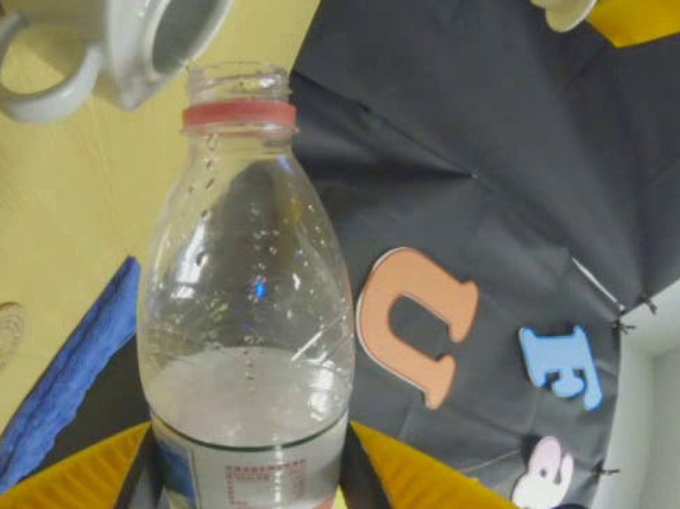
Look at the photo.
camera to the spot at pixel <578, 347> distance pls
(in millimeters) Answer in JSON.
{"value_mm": 1308}

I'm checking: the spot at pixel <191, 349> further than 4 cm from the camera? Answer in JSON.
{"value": true}

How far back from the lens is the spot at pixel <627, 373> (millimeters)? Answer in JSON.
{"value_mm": 1495}

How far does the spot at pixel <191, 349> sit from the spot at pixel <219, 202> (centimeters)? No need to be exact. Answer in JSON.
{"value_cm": 4}

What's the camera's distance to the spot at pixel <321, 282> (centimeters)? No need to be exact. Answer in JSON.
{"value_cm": 11}

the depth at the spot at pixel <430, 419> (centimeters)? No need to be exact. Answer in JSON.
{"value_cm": 88}

